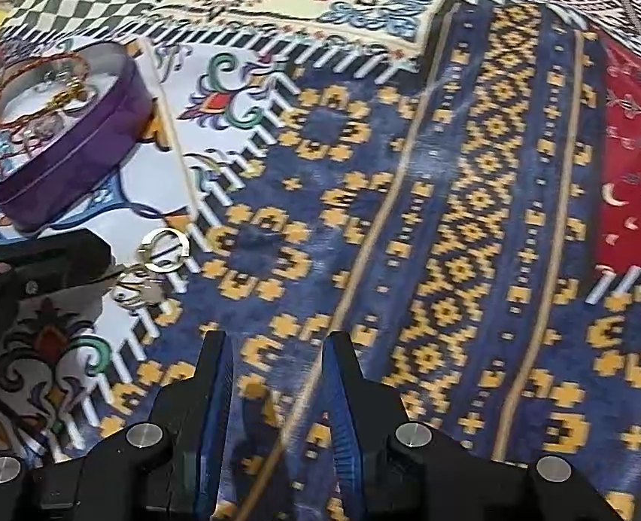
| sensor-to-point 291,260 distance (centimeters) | 17.0 |
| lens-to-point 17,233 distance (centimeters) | 18.1 |
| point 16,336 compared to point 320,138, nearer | point 16,336 |
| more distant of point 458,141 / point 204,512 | point 458,141 |
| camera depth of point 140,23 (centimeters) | 22.8 |
